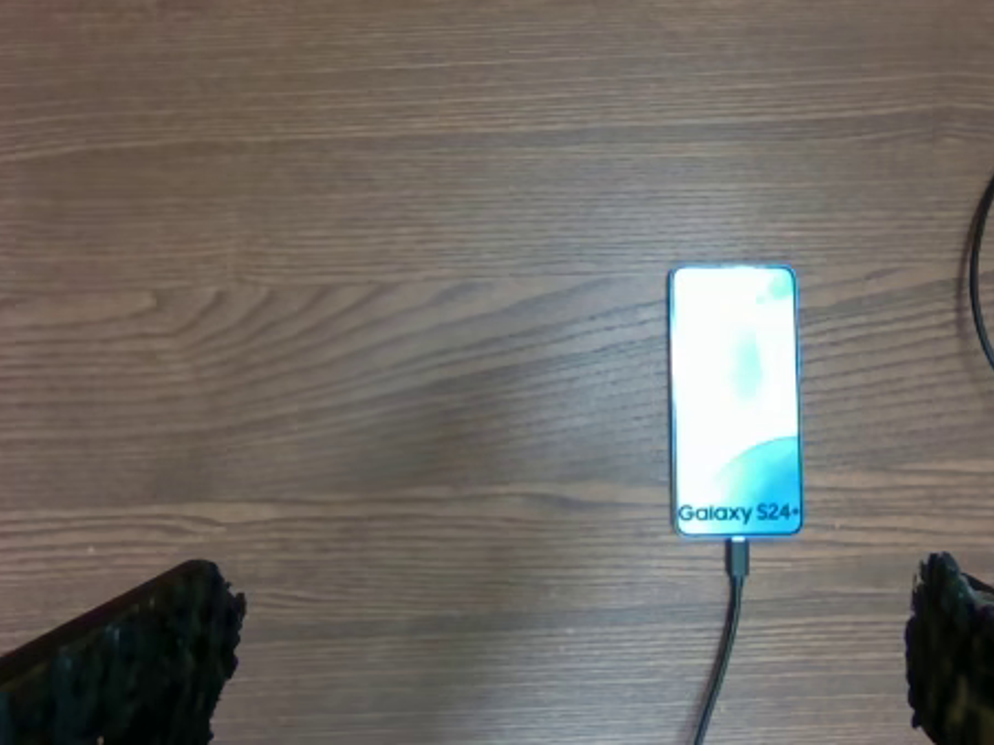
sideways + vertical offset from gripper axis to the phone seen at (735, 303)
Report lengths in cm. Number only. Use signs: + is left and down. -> -9, 9
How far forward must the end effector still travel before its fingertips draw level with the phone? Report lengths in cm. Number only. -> 32
